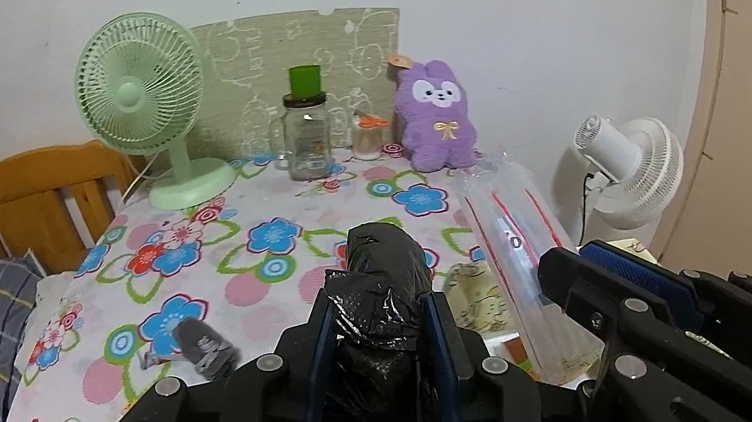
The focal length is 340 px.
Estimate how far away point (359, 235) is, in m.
0.138
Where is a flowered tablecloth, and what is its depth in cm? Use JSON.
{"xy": [264, 268], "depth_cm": 38.1}
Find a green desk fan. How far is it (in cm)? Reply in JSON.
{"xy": [145, 101], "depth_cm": 36.4}
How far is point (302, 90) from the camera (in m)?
0.497
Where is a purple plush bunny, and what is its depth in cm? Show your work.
Location: (436, 118)
Edges: (403, 121), (467, 110)
Apparent size = √((467 - 403)² + (121 - 110)²) = 65 px
Physical size ≈ 11.8 cm
Distance = focal length · physical size / apparent size = 340 · 11.8 / 65 = 61.7 cm
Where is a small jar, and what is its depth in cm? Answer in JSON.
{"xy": [367, 137], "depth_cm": 60.9}
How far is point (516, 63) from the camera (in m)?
0.660
